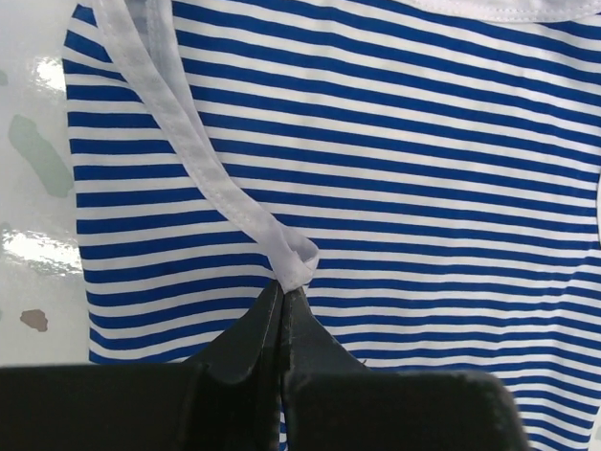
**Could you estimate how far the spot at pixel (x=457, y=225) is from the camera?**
Roughly 18.5 centimetres from the viewpoint.

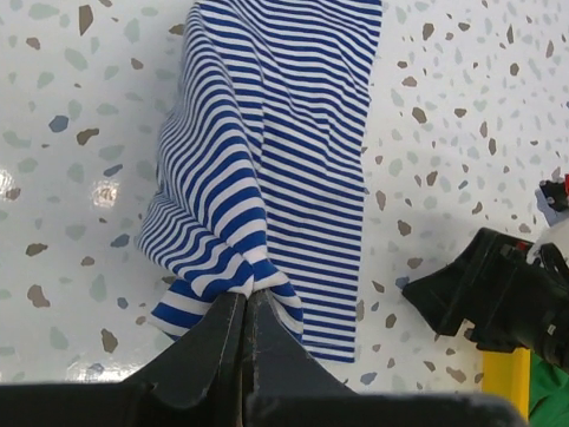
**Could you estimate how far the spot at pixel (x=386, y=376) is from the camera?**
Roughly 46.3 centimetres from the viewpoint.

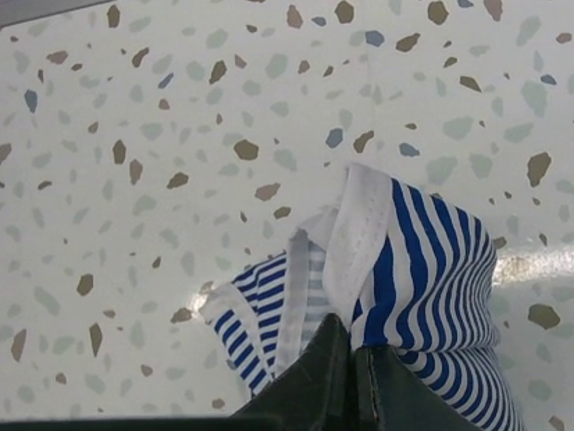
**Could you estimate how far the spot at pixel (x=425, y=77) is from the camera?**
Roughly 40.1 centimetres from the viewpoint.

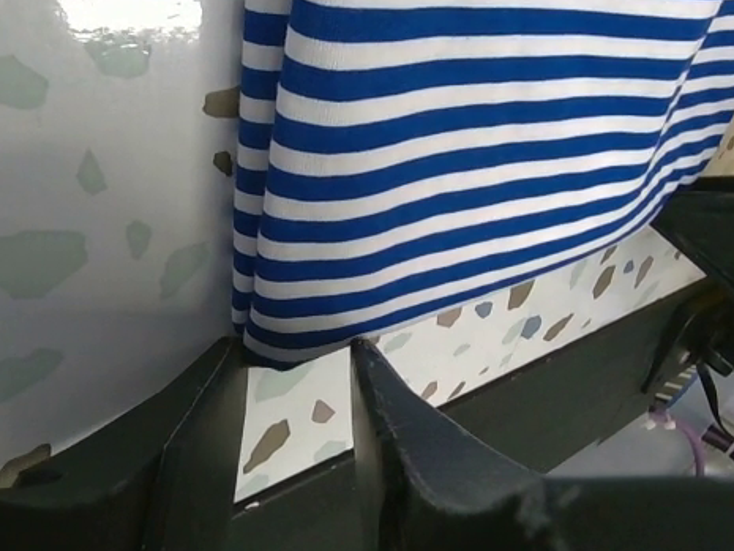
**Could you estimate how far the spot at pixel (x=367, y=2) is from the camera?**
Roughly 9.5 centimetres from the viewpoint.

